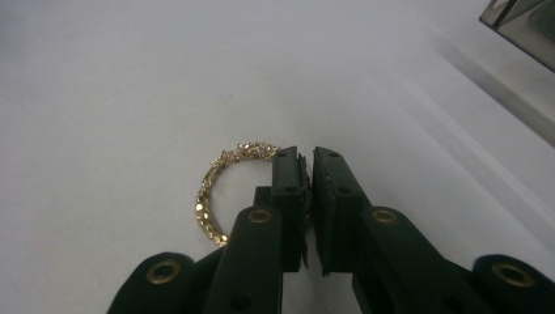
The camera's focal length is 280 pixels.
**Which is closer to where the photo was taken from, the surface at (45, 69) or the surface at (21, 221)?**
the surface at (21, 221)

**Not the pixel distance, the real one: how far is the surface at (45, 69) from the surface at (25, 21) (centimeters)?**
4.9 cm

**Compared with the surface at (25, 21), is the surface at (494, 16) closer to the camera? Yes or no?**
yes

**I need to know: is the surface at (147, 72) nearer the camera than the surface at (469, 253) is? Yes or no?**
no

**Range to the surface at (140, 199) (centimeters)?**
11.6 cm

**So how far is the surface at (469, 253) from the surface at (21, 221) (centimeters)?**
17.3 cm

**what's the real distance the surface at (147, 72) to the surface at (494, 16)
(Unit: centimeters)**
15.7 cm

